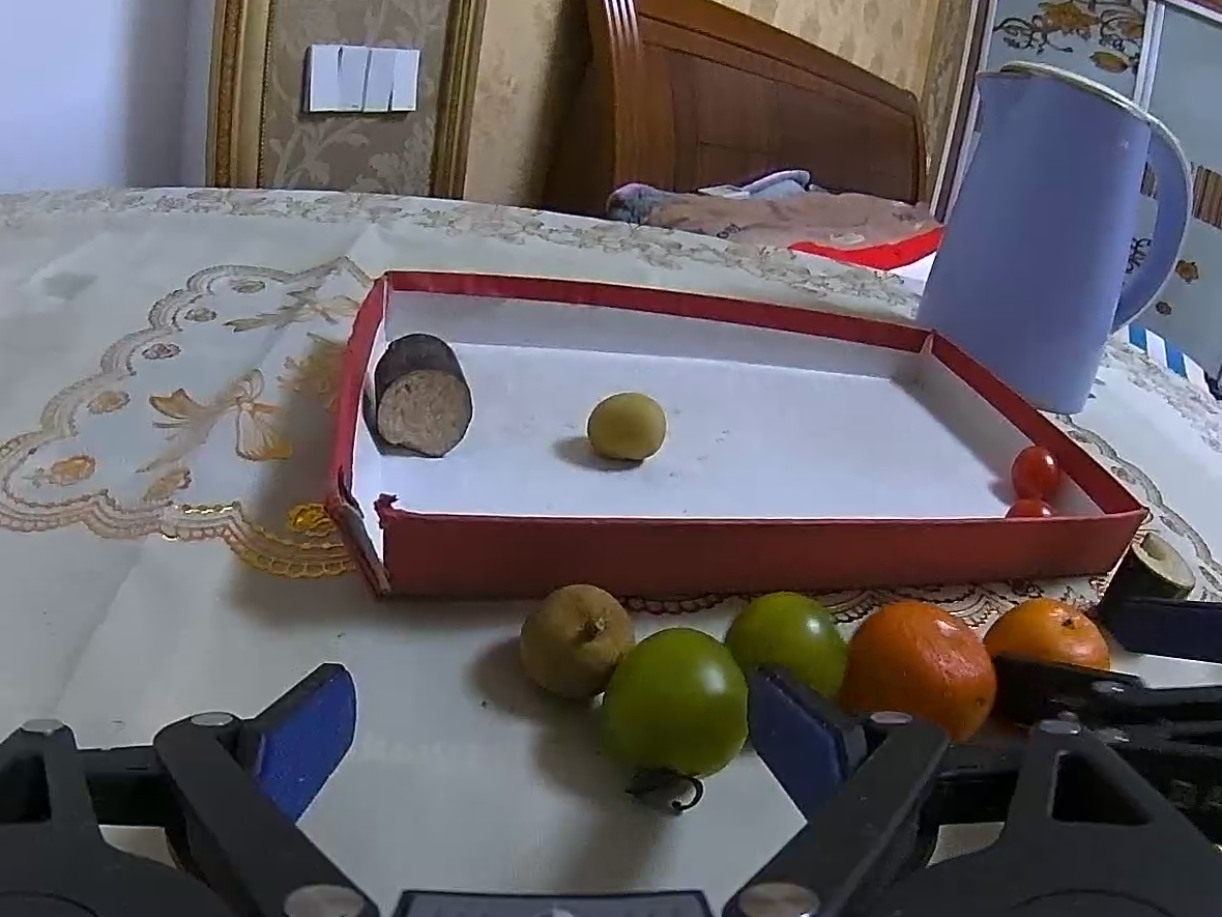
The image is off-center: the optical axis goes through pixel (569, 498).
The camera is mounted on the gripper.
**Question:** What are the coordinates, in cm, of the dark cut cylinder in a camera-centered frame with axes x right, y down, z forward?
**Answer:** (-4.6, -2.7, 26.6)

